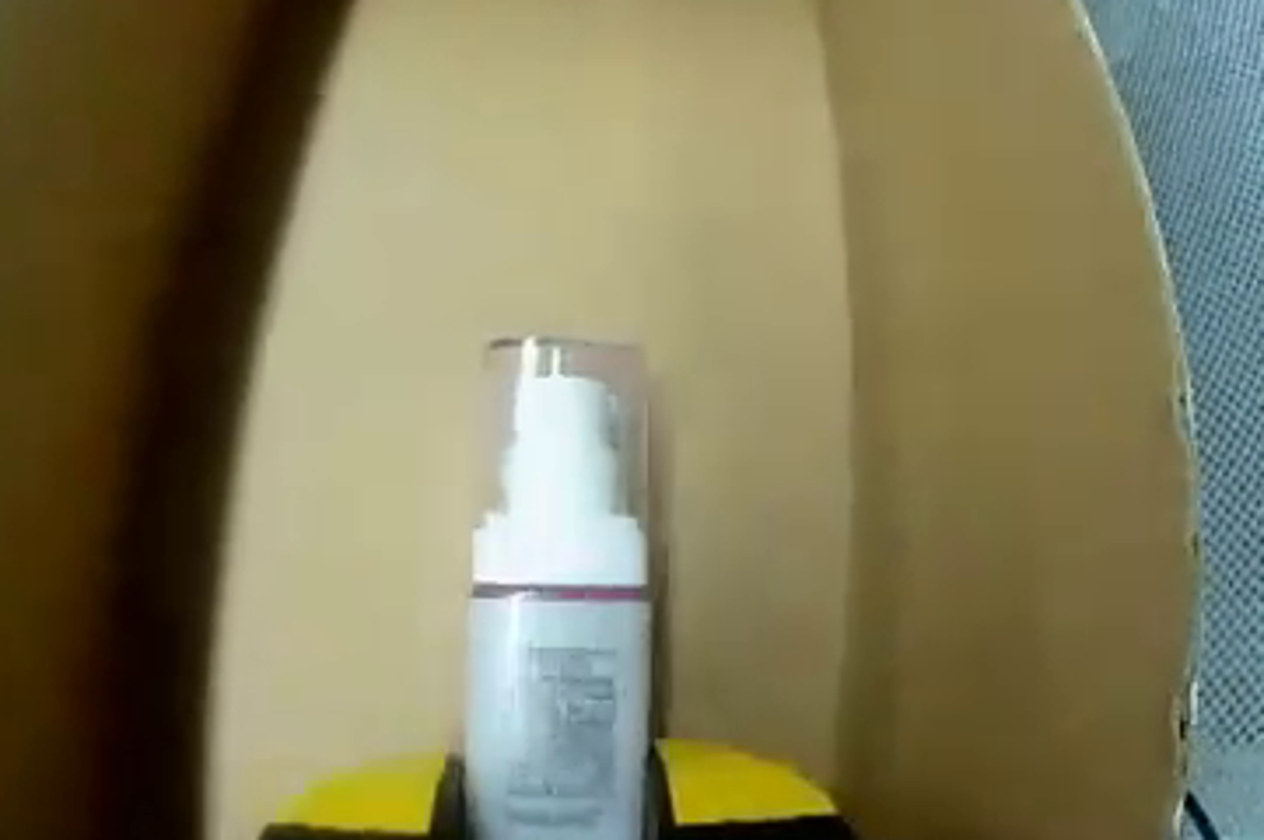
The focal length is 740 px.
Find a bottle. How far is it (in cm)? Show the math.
Position in the image: (565, 568)
Endpoints: (471, 693), (650, 697)
Size in the image = √((650 - 471)² + (697 - 693)²) = 179 px
Actual size ≈ 2.6 cm
Depth = focal length · actual size / size in the image = 740 · 2.6 / 179 = 10.7 cm
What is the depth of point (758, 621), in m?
0.133
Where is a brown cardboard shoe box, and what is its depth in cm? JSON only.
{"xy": [446, 8], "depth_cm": 16.7}
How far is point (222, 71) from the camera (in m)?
0.146
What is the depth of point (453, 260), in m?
0.149
